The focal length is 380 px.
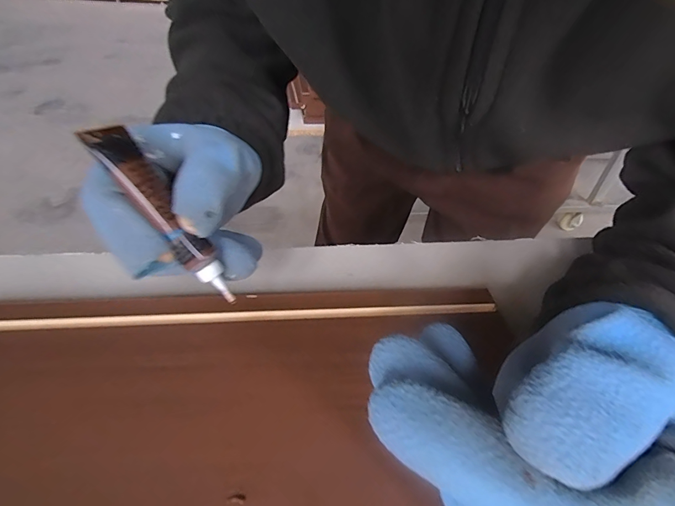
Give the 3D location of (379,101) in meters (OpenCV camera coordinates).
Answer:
(0.028, -0.100, 0.249)

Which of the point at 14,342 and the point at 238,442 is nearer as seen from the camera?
the point at 238,442

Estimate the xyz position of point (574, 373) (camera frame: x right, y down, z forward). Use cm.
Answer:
(6.0, 3.1, 9.6)

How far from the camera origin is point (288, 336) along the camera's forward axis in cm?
21.1

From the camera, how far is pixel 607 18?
17.3 cm

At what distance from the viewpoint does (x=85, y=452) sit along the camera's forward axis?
160 millimetres

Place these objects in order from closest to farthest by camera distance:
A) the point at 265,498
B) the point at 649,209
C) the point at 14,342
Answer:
the point at 265,498, the point at 14,342, the point at 649,209

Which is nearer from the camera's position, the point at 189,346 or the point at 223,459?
the point at 223,459

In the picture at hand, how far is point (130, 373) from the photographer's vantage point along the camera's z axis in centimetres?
18.9

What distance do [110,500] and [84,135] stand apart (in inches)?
5.86

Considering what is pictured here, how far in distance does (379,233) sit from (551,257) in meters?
0.42

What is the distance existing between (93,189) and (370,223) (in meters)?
0.55

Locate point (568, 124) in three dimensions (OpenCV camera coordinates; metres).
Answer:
(0.138, -0.077, 0.226)

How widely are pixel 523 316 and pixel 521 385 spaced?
17.1 cm

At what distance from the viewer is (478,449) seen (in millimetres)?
88

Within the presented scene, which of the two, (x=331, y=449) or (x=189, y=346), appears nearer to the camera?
(x=331, y=449)

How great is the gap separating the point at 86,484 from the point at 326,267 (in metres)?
0.18

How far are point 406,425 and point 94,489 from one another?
0.444 feet

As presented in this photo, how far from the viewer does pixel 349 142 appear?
60.1cm

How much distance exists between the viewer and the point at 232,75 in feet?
0.87

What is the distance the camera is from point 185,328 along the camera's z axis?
0.689ft

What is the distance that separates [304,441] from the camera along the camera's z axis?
0.549ft

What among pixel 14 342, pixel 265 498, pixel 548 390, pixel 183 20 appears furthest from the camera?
pixel 183 20
